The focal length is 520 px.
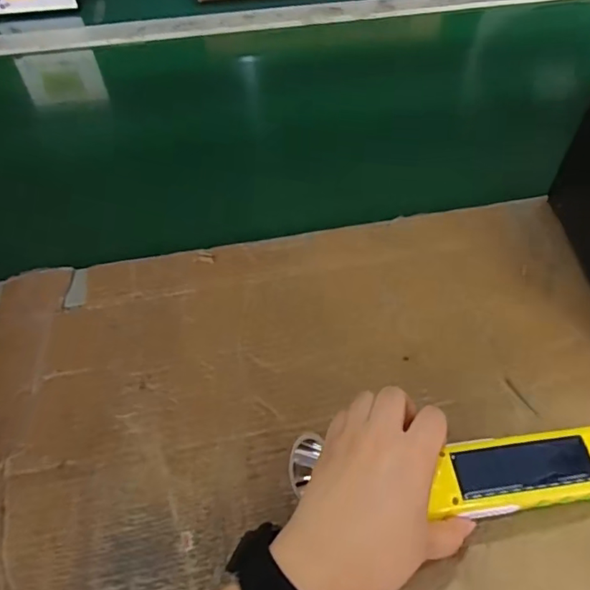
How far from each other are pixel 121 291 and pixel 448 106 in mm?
801

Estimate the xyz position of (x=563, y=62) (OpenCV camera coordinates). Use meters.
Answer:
(0.515, -0.446, 0.941)

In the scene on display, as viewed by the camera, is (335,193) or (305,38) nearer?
(305,38)

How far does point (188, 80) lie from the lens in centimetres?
88.6

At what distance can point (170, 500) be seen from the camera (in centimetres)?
36.9

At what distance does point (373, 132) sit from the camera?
997 mm

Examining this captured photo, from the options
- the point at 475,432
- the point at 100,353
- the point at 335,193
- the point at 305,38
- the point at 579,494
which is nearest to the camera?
the point at 579,494

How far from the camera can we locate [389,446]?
30.3 cm

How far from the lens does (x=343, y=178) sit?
40.47 inches

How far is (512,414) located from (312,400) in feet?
0.491

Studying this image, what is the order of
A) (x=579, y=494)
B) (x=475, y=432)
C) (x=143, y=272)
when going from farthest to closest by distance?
(x=143, y=272) → (x=475, y=432) → (x=579, y=494)

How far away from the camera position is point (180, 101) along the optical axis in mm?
905

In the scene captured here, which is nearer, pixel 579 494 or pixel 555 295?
pixel 579 494

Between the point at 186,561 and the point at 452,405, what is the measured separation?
211 millimetres

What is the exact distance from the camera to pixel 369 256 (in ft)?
1.555

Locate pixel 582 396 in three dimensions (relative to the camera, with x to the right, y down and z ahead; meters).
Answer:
(0.218, 0.076, 0.392)

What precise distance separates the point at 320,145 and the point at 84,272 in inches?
24.71

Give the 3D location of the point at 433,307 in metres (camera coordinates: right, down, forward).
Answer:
(0.119, 0.010, 0.443)

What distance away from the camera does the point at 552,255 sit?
1.531 ft

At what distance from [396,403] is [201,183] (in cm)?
74.4

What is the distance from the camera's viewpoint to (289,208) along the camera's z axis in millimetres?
1026

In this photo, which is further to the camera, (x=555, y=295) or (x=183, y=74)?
(x=183, y=74)

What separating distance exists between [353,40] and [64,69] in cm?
48.8
